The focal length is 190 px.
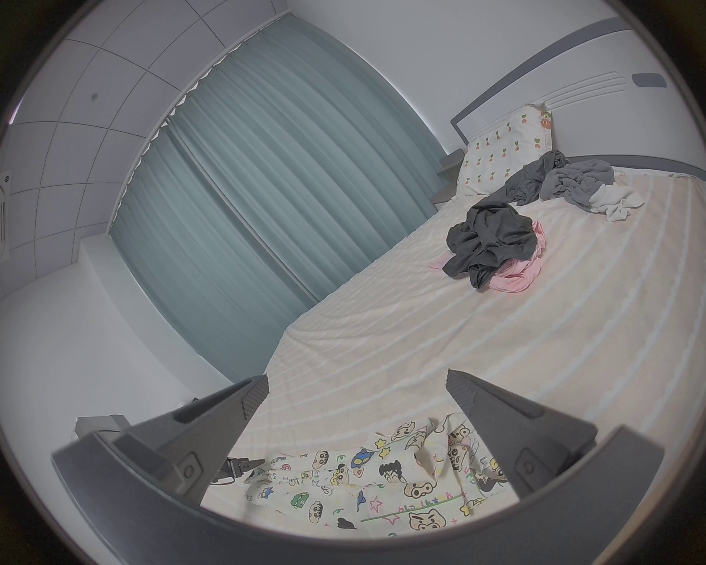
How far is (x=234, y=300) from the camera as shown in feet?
5.47

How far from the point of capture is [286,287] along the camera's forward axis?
163.3cm

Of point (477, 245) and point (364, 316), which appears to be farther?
point (364, 316)

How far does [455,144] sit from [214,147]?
6.526ft

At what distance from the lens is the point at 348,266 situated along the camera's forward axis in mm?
1605

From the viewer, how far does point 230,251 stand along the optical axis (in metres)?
1.51

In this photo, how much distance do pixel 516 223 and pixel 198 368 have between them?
2.80m

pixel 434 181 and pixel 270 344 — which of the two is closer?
pixel 434 181

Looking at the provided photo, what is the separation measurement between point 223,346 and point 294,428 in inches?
73.67

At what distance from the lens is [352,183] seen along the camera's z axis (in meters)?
1.39

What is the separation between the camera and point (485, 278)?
406 millimetres

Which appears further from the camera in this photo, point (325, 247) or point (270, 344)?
point (270, 344)

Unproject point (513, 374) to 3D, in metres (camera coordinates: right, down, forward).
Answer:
(0.263, 0.148, 0.232)

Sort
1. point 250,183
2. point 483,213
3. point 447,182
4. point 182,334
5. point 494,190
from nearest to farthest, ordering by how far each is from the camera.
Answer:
point 483,213
point 494,190
point 250,183
point 447,182
point 182,334

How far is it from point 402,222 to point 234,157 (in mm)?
1524

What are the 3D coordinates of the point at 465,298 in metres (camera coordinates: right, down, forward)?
(0.296, 0.040, 0.452)

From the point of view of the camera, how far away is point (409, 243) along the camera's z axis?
1.10 meters

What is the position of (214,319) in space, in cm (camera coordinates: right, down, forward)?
(-145.0, 37.6, 171.6)

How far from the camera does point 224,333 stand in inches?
69.91

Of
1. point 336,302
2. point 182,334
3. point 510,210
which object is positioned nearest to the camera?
point 510,210

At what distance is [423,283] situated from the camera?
2.153 ft

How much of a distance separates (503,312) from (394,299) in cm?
41.1

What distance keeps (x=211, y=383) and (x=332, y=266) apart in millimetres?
1979
